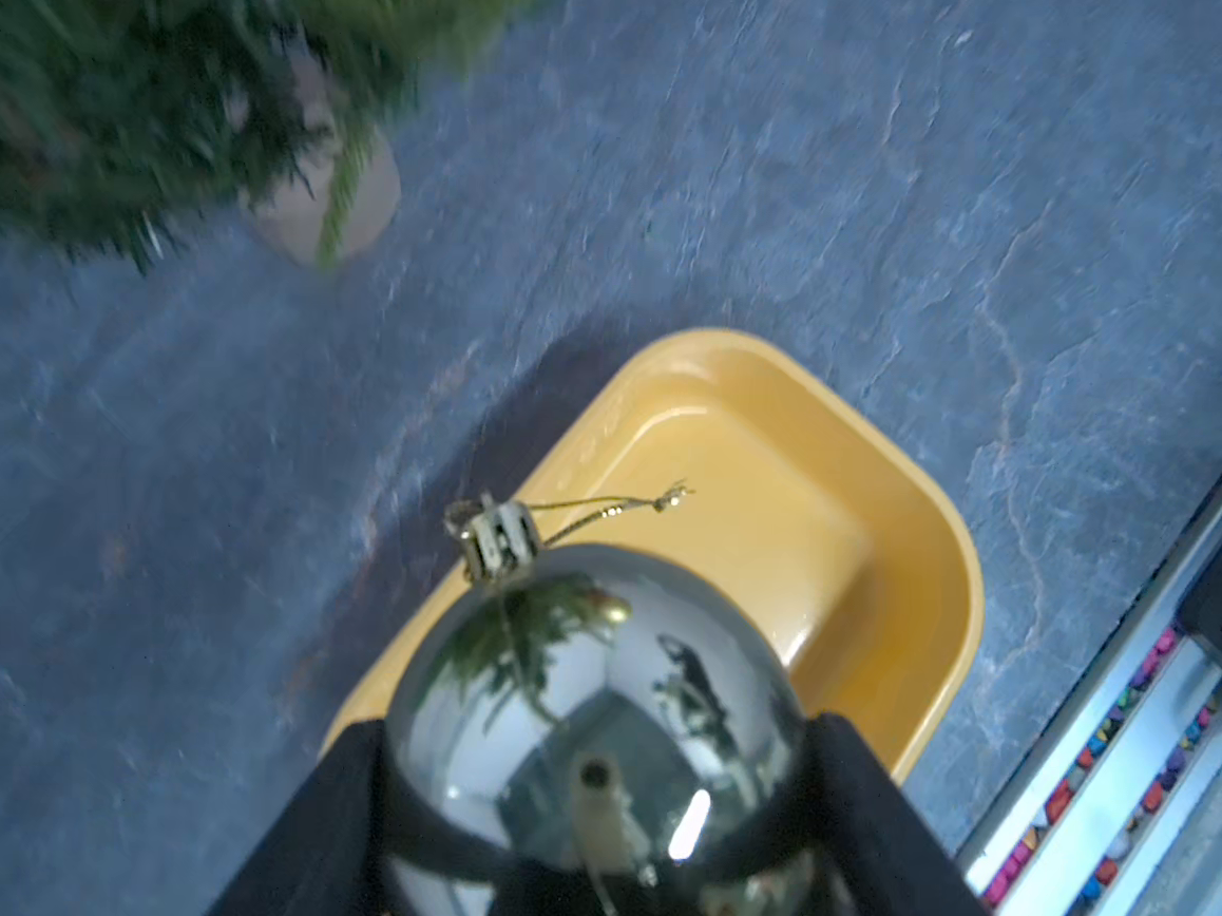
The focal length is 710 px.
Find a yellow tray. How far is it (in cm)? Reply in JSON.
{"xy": [813, 520], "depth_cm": 33.5}
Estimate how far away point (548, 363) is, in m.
0.35
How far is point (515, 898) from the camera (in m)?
0.07
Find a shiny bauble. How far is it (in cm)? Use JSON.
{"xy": [594, 824], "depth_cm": 7.1}
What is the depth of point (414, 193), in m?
0.38
